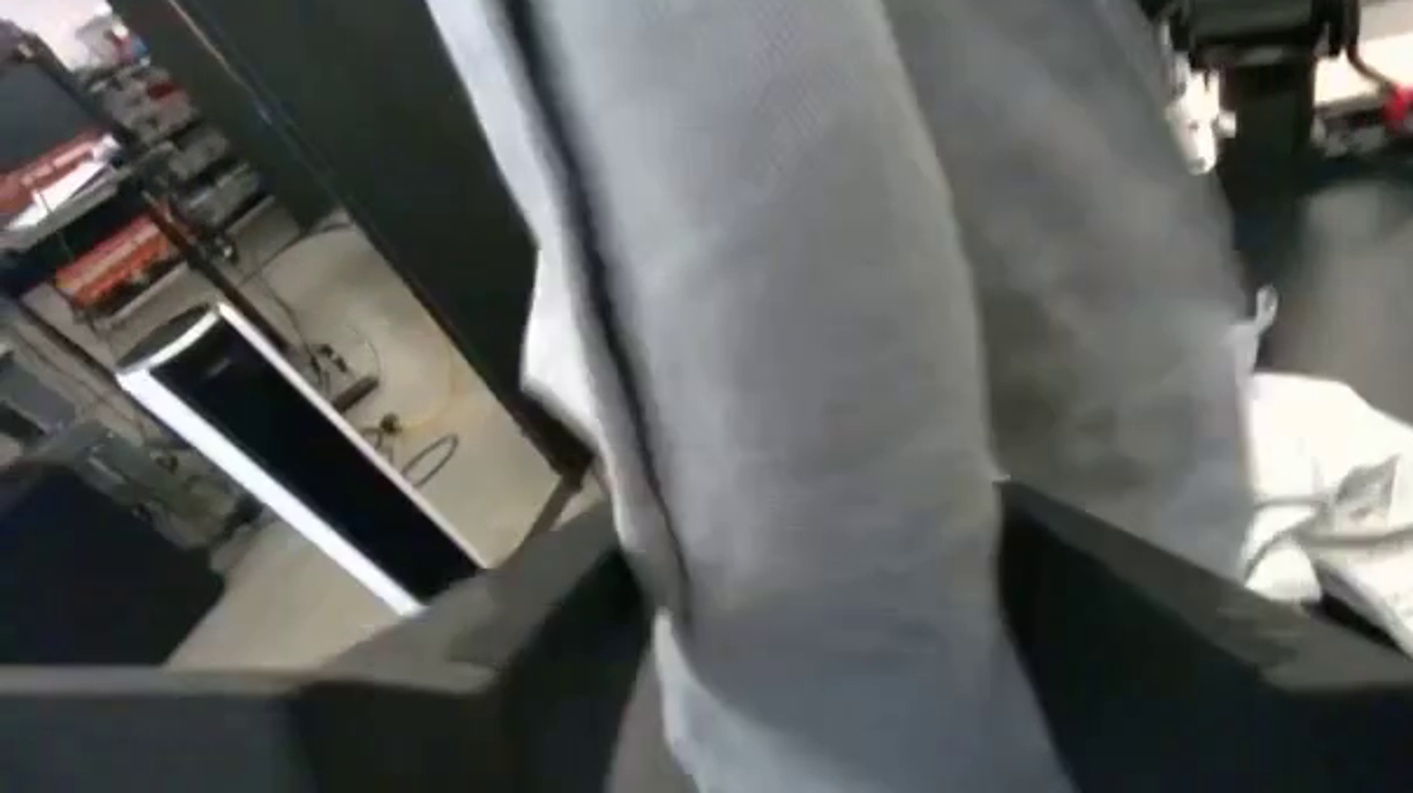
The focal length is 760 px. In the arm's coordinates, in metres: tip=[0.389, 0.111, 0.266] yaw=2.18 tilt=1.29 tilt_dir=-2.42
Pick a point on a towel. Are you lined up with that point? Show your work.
Towel: at (890, 302)
Where the gripper would land if it went straight down: (825, 511)
Offset right in the picture ≈ 0.019 m
Offset up in the picture ≈ -0.008 m, after correcting for the viewing angle (in raw pixels, the point is above the landing spot)
Picture right, in the arm's axes = (cos(yaw), sin(yaw)) = (cos(2.18), sin(2.18)) = (-0.572, 0.820)
Picture up, in the arm's axes = (-sin(yaw), cos(yaw)) = (-0.820, -0.572)
Move = offset right * picture right + offset up * picture up = 0.019 * (-0.572, 0.820) + (-0.008) * (-0.820, -0.572) = (-0.004, 0.020) m
New position = tip + move = (0.389, 0.111) + (-0.004, 0.020) = (0.385, 0.131) m
Distance to move = sqrt((-0.004)^2 + 0.020^2) = 0.02040 m
Lined up (within 0.02 m)? 0.02040 >= 0.02, so no
